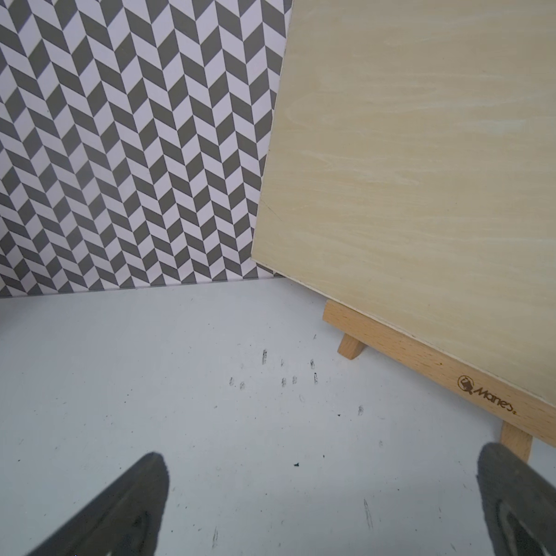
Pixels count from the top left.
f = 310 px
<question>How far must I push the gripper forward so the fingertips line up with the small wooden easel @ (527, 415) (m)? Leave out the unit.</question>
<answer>0.087</answer>
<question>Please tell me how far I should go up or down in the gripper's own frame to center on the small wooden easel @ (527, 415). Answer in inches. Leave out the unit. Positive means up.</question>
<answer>-2.9</answer>
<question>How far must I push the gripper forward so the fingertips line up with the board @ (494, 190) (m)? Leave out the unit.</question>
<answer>0.152</answer>
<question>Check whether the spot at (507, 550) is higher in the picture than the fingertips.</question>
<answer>no</answer>
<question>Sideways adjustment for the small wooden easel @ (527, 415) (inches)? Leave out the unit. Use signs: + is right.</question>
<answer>5.9</answer>
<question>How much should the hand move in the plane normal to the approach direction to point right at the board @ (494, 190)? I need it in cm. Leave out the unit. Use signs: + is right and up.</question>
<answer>(12.8, 4.9)</answer>
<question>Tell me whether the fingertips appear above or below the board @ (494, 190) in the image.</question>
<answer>below</answer>
